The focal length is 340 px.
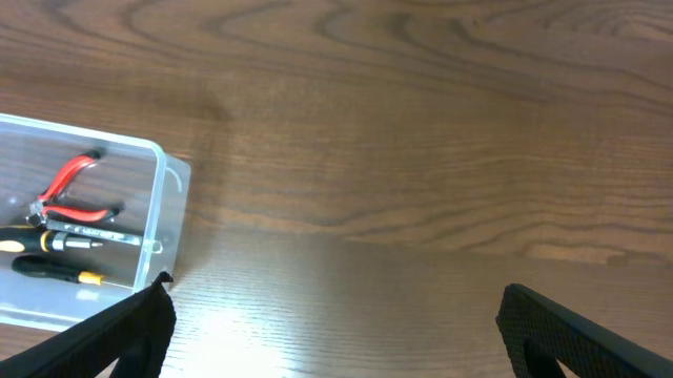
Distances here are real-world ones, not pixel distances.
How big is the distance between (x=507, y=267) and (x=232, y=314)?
33.4 centimetres

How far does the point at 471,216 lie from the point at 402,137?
5.04 inches

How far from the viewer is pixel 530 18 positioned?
1.395 feet

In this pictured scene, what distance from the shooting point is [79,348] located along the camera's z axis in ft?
0.201

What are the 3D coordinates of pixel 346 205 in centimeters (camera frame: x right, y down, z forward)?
(1.6, 2.1, 41.2)

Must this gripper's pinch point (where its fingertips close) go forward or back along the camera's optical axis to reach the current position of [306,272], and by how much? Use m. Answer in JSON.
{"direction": "forward", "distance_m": 0.313}

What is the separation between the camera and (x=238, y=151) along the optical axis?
1.361 feet

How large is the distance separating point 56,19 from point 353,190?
42.7 centimetres

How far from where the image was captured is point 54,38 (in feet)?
1.378

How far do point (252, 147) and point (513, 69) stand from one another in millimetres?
337

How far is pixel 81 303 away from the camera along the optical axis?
0.403 metres

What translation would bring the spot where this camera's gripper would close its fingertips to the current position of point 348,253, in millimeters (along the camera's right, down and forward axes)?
(18, 44, 314)

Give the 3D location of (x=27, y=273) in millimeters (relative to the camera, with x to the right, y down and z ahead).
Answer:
(-348, 98, 385)

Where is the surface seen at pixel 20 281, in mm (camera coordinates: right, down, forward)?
(-373, 113, 403)

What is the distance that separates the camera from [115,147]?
41.4cm

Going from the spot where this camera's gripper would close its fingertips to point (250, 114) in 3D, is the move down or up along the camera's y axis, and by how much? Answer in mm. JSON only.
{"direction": "up", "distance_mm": 124}

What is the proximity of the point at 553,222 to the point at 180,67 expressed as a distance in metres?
0.495

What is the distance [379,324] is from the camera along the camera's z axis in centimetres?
40.4

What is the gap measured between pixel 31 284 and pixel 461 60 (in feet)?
1.928

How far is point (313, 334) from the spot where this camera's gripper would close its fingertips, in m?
0.340

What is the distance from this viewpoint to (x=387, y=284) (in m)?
0.407

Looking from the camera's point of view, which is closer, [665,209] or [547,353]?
[547,353]

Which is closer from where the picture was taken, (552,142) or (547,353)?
(547,353)

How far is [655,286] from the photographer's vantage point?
0.408 metres

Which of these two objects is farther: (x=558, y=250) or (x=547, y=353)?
(x=558, y=250)
